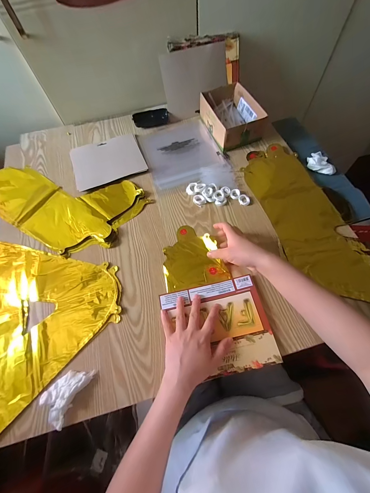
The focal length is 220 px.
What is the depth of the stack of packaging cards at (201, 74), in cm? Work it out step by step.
Endpoints: (192, 36), (192, 116)
True span ≈ 24.0 cm
Apparent span = 116 - 36 = 80 px
Depth = focal length · true span / apparent span = 220 · 24.0 / 80 = 66.0 cm
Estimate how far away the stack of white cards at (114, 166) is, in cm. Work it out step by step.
Endpoints: (73, 173), (141, 151)
True span ≈ 19.9 cm
Apparent span = √((141 - 73)² + (173 - 151)²) = 71 px
Depth = focal length · true span / apparent span = 220 · 19.9 / 71 = 61.7 cm
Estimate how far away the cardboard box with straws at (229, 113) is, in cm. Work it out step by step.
Endpoints: (223, 86), (244, 145)
True span ≈ 18.7 cm
Apparent span = √((244 - 223)² + (145 - 86)²) = 63 px
Depth = focal length · true span / apparent span = 220 · 18.7 / 63 = 65.3 cm
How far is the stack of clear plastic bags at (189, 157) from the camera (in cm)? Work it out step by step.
Endpoints: (151, 175), (221, 152)
True span ≈ 21.4 cm
Apparent span = √((221 - 151)² + (175 - 152)²) = 74 px
Depth = focal length · true span / apparent span = 220 · 21.4 / 74 = 63.6 cm
